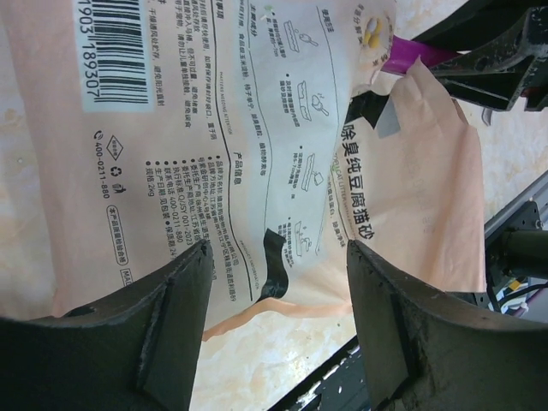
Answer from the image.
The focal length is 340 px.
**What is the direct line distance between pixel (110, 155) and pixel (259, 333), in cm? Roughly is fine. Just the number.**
18

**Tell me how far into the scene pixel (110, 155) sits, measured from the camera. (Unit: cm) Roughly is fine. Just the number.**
15

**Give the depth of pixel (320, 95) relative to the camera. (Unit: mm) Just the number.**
198

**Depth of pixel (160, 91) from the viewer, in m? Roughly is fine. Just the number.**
0.16

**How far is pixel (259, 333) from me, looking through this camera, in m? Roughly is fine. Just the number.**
0.27

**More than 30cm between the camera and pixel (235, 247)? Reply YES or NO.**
NO

